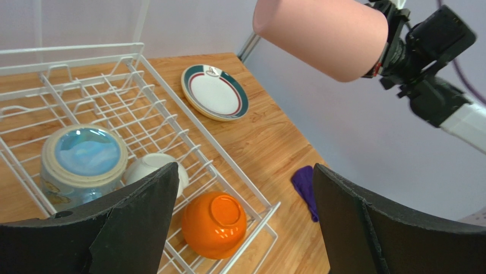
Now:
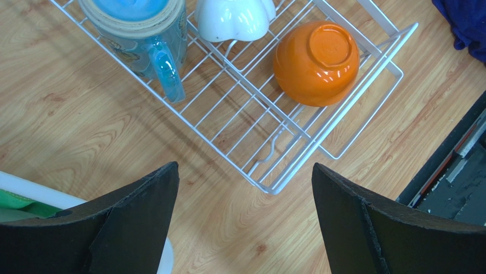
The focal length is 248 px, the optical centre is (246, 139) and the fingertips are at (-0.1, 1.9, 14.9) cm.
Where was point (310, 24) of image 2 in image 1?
[213, 193]
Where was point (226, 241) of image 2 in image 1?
out of view
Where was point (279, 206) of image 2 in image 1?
out of view
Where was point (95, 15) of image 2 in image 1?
[52, 167]
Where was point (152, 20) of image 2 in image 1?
[98, 177]
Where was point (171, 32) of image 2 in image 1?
[107, 186]
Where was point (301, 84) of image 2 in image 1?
[202, 238]
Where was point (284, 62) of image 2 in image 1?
[191, 219]
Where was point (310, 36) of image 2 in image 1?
[211, 202]
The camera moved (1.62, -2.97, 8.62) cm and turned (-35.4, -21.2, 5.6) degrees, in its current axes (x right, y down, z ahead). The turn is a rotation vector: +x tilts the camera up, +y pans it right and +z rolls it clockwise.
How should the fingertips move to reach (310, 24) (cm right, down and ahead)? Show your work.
Same point in image 1: (213, 193)
Lens distortion: small
Without the rotation = (213, 193) rotated by (35.4, 21.2, -5.6) degrees = (308, 29)
Parallax in y = 29 - 24 = 5 px, too small to triangulate
Estimated depth ≈ 30.5 cm
Right of the camera = (x - centre x) × depth / focal length = (310 - 246) × 30.5 / 248 = 7.9 cm
Down from the camera = (y - centre y) × depth / focal length = (24 - 139) × 30.5 / 248 = -14.1 cm
Offset = (right, down, depth) - fingertips = (7.9, -14.1, 30.5) - (-0.1, 1.9, 14.9) = (8.0, -16.0, 15.6) cm
Between the fingers? no
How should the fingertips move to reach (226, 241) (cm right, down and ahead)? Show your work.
Same point in image 1: out of view, so can't triangulate
Estimated depth ≈ 35.4 cm
Right of the camera = (x - centre x) × depth / focal length = (226 - 246) × 35.4 / 248 = -2.9 cm
Down from the camera = (y - centre y) × depth / focal length = (241 - 139) × 35.4 / 248 = 14.6 cm
Offset = (right, down, depth) - fingertips = (-2.9, 14.6, 35.4) - (-0.1, 1.9, 14.9) = (-2.8, 12.7, 20.5) cm
Between the fingers? no
